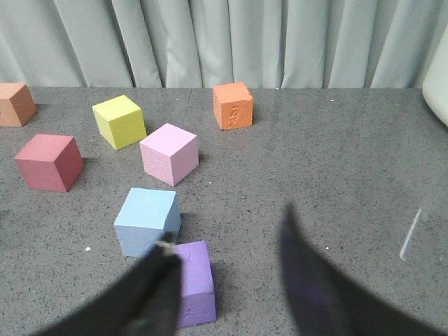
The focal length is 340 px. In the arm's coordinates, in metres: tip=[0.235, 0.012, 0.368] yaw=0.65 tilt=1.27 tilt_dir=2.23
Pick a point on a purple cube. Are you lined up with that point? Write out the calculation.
Purple cube: at (198, 308)
Spot straight below the gripper: below the picture
Gap right in the picture: about -0.041 m
Gap up in the picture: about 0.106 m
Picture right, in the arm's axes = (cos(yaw), sin(yaw)) = (cos(0.65), sin(0.65)) = (0.796, 0.605)
Picture up, in the arm's axes = (-sin(yaw), cos(yaw)) = (-0.605, 0.796)
Move = gap right * picture right + gap up * picture up = -0.041 * (0.796, 0.605) + 0.106 * (-0.605, 0.796) = (-0.097, 0.060) m
New position = tip + move = (0.235, 0.012) + (-0.097, 0.060) = (0.138, 0.072) m
Length of the move = sqrt((-0.097)^2 + 0.060^2) = 0.114 m
Lined up (within 0.02 m)? 0.114 >= 0.02, so no
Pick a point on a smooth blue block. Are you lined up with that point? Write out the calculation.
Smooth blue block: at (150, 213)
Spot straight below the gripper: below the picture
Gap right in the picture: about -0.100 m
Gap up in the picture: about 0.207 m
Picture right, in the arm's axes = (cos(yaw), sin(yaw)) = (cos(0.65), sin(0.65)) = (0.796, 0.605)
Picture up, in the arm's axes = (-sin(yaw), cos(yaw)) = (-0.605, 0.796)
Move = gap right * picture right + gap up * picture up = -0.100 * (0.796, 0.605) + 0.207 * (-0.605, 0.796) = (-0.205, 0.104) m
New position = tip + move = (0.235, 0.012) + (-0.205, 0.104) = (0.030, 0.116) m
Length of the move = sqrt((-0.205)^2 + 0.104^2) = 0.230 m
Lined up (within 0.02 m)? 0.230 >= 0.02, so no
